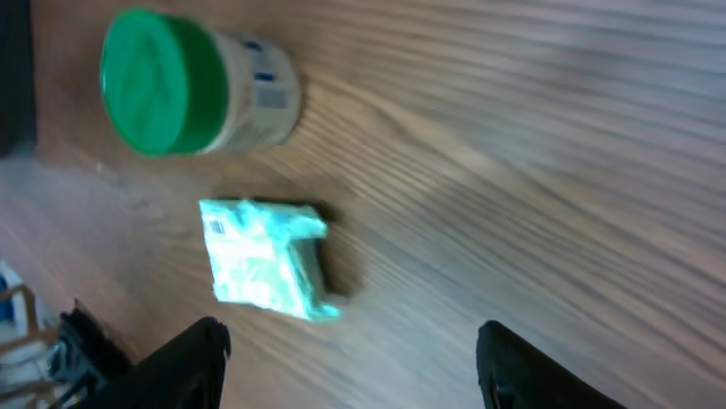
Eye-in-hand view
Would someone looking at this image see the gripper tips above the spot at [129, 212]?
no

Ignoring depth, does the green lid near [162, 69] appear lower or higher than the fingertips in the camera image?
higher

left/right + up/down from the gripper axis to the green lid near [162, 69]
left 8.7 cm, up 5.8 cm

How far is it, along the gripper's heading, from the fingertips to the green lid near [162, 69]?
9.8 cm

